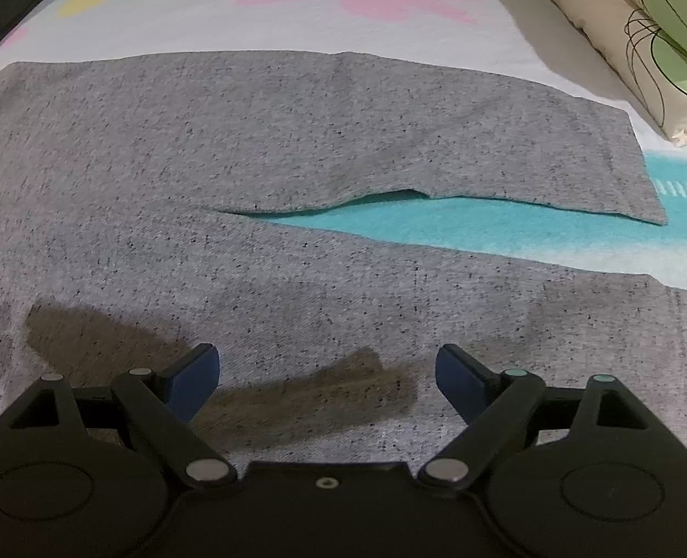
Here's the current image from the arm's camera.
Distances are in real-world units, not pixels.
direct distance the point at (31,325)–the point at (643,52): 60 cm
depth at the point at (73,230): 21 cm
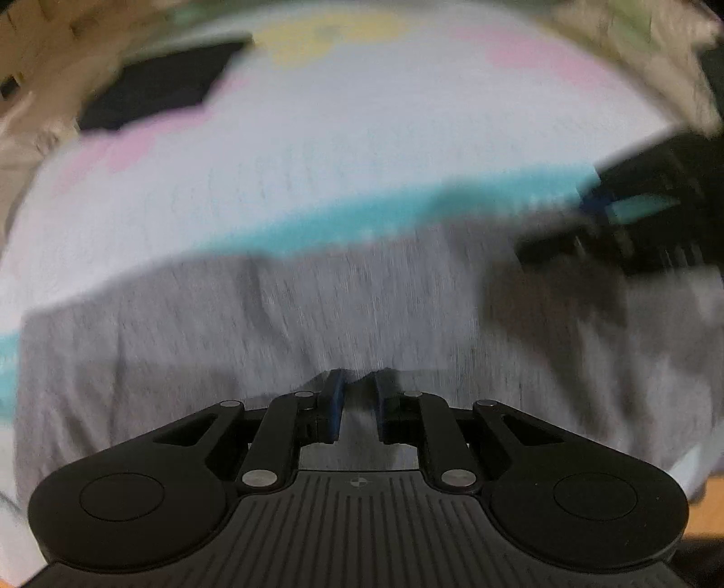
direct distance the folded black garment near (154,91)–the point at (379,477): 47 cm
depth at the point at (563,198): 22 cm
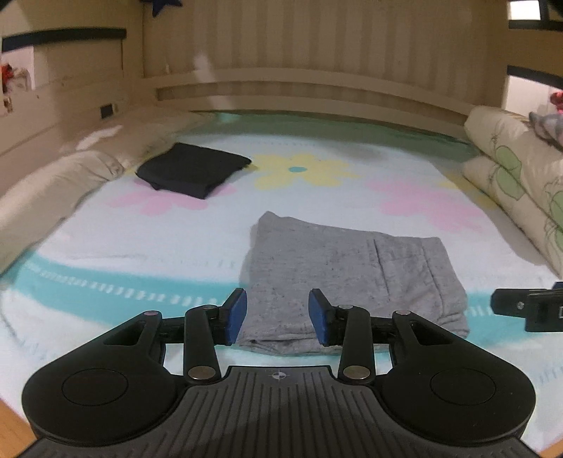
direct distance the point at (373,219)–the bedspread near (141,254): 30 cm
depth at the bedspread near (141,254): 26 cm
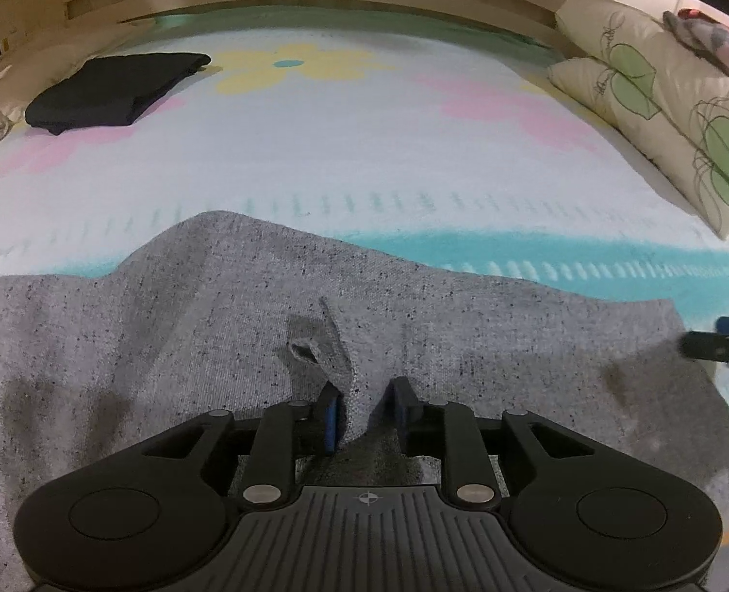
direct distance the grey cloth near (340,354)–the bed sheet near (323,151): 18 cm
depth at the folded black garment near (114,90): 30 cm
